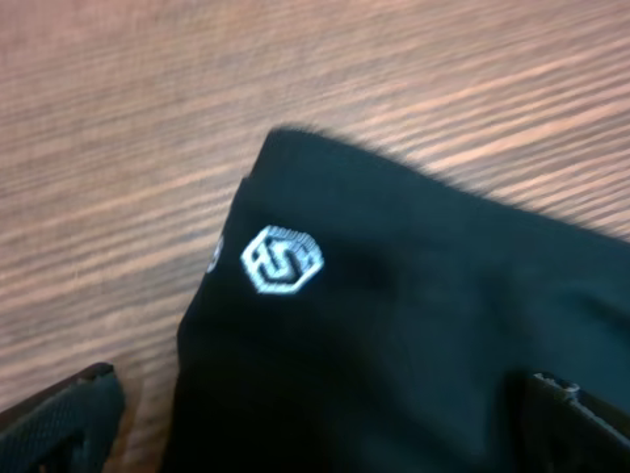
### I need the distance between the fingertips and the black fabric seen at (344, 375). Report lengths in centimeters.
1.9 cm.

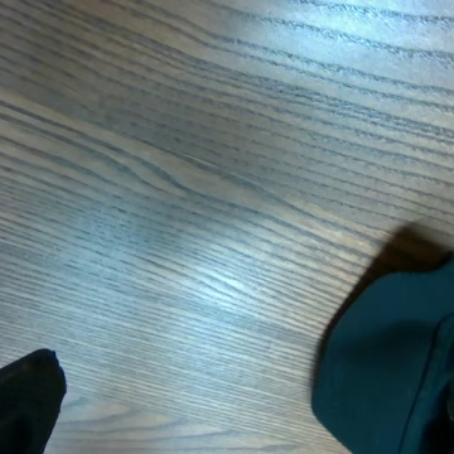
### I need the distance between the fingertips and the fabric seen at (429, 319). Report lengths in centimeters.
15.8 cm.

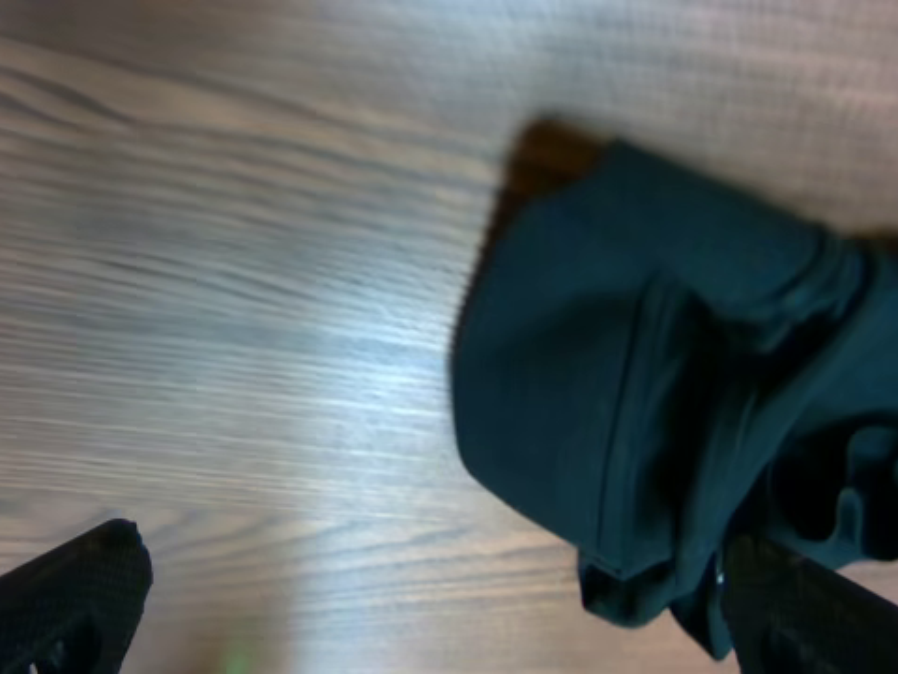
### I need the distance between the fingertips and the black fabric seen at (738, 373). Report lengths in centimeters.
12.9 cm.

